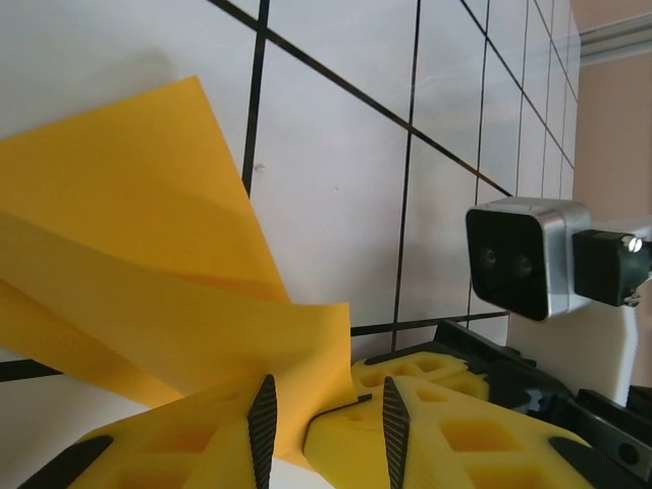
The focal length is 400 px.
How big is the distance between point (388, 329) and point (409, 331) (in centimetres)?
2.1

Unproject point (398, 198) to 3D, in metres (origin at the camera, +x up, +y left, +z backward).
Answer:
(0.024, -0.037, -0.198)

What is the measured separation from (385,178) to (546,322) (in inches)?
3.57

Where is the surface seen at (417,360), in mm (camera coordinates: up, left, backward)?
(-45, -37, -161)

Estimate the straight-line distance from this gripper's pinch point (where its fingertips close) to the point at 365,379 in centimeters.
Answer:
6.2

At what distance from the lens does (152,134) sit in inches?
3.96

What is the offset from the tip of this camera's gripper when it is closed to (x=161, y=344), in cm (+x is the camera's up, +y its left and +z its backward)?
(1.0, 4.1, -0.5)

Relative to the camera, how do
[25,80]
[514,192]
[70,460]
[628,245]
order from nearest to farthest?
1. [70,460]
2. [25,80]
3. [628,245]
4. [514,192]

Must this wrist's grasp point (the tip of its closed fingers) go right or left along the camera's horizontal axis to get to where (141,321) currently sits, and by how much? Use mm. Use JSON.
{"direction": "left", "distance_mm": 45}

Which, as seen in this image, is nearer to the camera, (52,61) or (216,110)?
(52,61)

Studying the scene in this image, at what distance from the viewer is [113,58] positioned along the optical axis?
0.094 meters

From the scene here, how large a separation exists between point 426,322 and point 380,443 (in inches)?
4.66

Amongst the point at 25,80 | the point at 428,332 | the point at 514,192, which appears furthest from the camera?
the point at 514,192

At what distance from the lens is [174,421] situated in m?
0.070

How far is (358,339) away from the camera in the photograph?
6.91 inches

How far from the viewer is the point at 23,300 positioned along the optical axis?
82mm

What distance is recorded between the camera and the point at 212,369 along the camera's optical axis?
0.348 ft

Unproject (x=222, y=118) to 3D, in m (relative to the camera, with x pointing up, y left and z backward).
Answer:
(0.038, 0.030, -0.118)

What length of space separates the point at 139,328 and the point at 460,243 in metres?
0.213

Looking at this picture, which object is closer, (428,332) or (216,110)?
(216,110)

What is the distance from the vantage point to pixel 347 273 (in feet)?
0.552

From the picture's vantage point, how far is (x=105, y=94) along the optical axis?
3.66 inches

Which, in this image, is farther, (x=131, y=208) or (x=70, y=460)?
(x=131, y=208)

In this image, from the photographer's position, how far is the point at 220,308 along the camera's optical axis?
106mm

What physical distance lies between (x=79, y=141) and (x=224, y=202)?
0.040m

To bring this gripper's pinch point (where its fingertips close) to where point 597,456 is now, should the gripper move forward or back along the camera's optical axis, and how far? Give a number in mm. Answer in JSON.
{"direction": "back", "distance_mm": 35}

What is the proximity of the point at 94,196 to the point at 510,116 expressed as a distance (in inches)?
13.34
